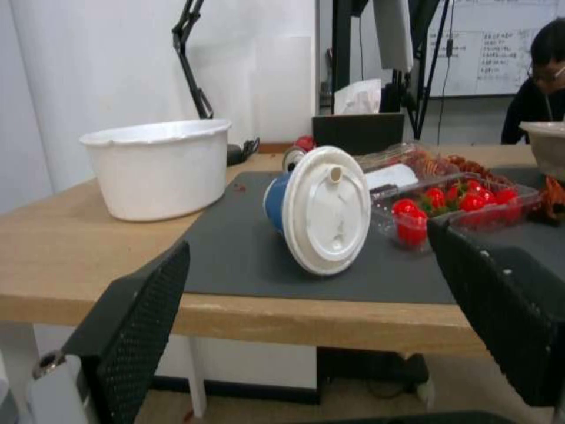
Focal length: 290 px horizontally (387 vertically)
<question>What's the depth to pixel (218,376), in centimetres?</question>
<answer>115.4</answer>
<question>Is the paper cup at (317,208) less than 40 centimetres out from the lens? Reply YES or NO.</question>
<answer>YES.</answer>
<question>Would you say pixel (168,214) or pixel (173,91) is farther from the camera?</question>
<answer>pixel (173,91)</answer>
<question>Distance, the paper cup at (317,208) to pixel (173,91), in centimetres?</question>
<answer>75.8</answer>
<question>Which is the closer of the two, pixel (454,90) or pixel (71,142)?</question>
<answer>pixel (71,142)</answer>
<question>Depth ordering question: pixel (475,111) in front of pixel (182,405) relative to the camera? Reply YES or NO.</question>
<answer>NO.</answer>
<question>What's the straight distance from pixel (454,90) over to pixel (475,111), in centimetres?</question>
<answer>40.1</answer>
